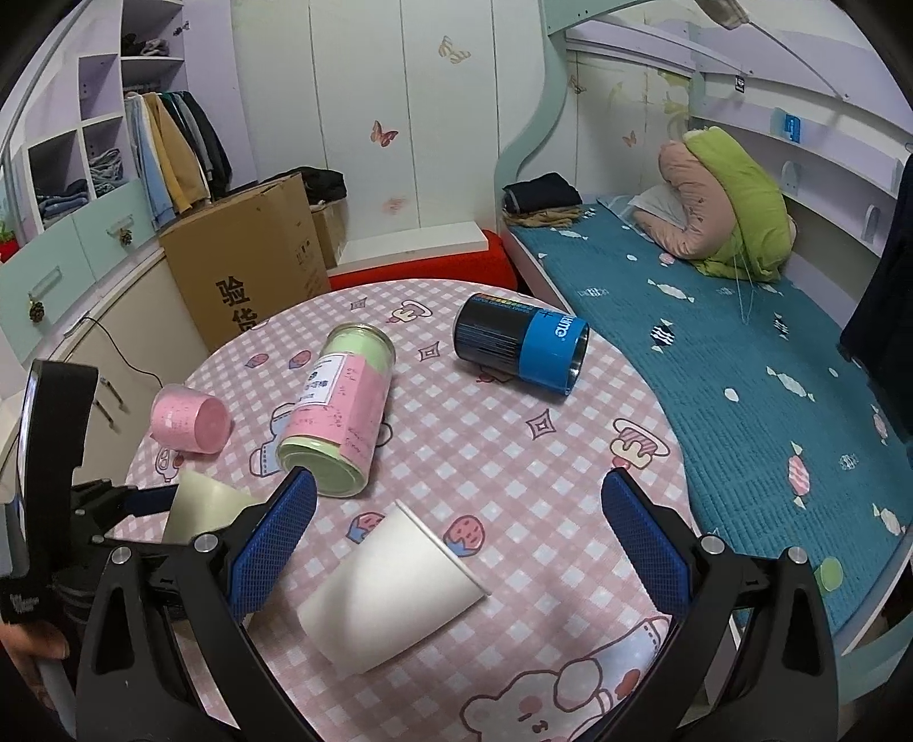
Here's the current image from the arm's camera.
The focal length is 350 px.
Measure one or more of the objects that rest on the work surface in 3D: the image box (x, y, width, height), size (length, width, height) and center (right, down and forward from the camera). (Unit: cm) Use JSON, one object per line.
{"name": "white paper cup", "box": [297, 501, 194, 172], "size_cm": [8.6, 5.6, 6.9], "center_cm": [-3.6, 12.6, 15.3]}

